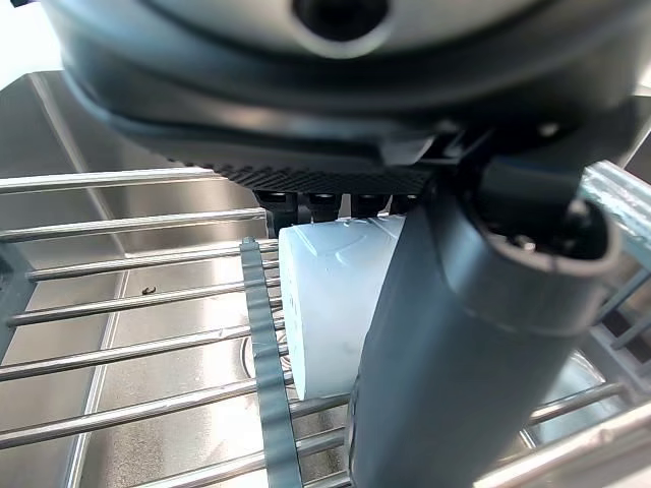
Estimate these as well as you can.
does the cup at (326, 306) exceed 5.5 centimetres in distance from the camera Yep
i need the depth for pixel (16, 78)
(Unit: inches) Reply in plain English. The camera sees pixel (16, 78) at a depth of 10.0 inches.
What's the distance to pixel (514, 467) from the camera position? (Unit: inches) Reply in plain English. The camera is separated from pixel (514, 467) by 3.9 inches.
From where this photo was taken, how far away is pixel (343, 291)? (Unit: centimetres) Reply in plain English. The depth of pixel (343, 291) is 8.9 centimetres.
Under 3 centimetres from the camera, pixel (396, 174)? Nope
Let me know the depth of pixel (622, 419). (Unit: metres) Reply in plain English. The camera is separated from pixel (622, 419) by 0.110 metres.
